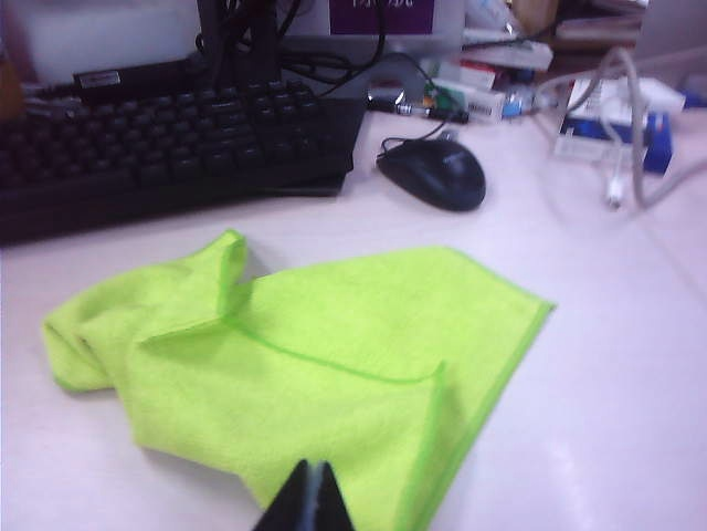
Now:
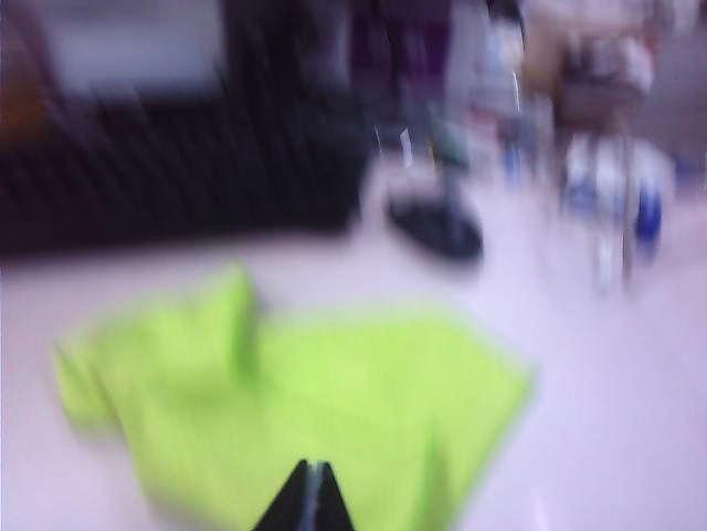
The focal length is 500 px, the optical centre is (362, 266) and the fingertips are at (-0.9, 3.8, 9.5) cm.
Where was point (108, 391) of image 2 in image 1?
[99, 357]
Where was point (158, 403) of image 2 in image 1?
[148, 365]
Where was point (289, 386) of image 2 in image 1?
[286, 339]
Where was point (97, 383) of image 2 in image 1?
[87, 351]
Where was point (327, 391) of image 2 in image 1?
[326, 339]
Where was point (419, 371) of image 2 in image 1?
[423, 311]
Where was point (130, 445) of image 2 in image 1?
[123, 406]
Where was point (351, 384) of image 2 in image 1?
[351, 330]
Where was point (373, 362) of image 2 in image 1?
[374, 306]
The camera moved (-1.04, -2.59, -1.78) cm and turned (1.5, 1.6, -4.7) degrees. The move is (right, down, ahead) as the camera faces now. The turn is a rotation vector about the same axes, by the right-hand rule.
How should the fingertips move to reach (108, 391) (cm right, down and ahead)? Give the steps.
Match in image 1: (99, 357)
Lens distortion: small
Corrected for the turn = (99, 357) rotated by (-1.5, -1.6, 4.7) degrees = (72, 349)
Parallax in y = 349 − 391 = -42 px
Pixels from centre = 349 − 266 = 83 px
Depth = (focal length × move down − pixels from centre × move ahead) / parallax = (500 × (-2.59) − 83 × (-1.78)) / (-42) = (-1295 − (-147.74)) / (-42) = -1147.26 / (-42) = 27.3 cm
Right of the camera ≈ -13.7 cm
Down from the camera ≈ 6.7 cm
Offset = (right, down, depth) − fingertips = (-13.7, 6.7, 27.3) − (-0.9, 3.8, 9.5) = (-12.8, 2.9, 17.8) cm
Would the fingertips close on that exact spot? no
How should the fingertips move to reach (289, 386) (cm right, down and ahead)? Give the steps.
Match in image 1: (286, 339)
Lens distortion: small
Corrected for the turn = (286, 339) rotated by (-1.5, -1.6, 4.7) degrees = (265, 346)
Parallax in y = 346 − 386 = -40 px
Pixels from centre = 346 − 266 = 80 px
Depth = (focal length × move down − pixels from centre × move ahead) / parallax = (500 × (-2.59) − 80 × (-1.78)) / (-40) = (-1295 − (-142.4)) / (-40) = -1152.6 / (-40) = 28.8 cm
Right of the camera = (x − centre x) × depth / focal length = (289 − 362) × 28.8 / 500 = -4.2 cm
Down from the camera = (y − centre y) × depth / focal length = (386 − 266) × 28.8 / 500 = 6.9 cm
Offset = (right, down, depth) − fingertips = (-4.2, 6.9, 28.8) − (-0.9, 3.8, 9.5) = (-3.3, 3.1, 19.3) cm
Would the fingertips close on that exact spot? no
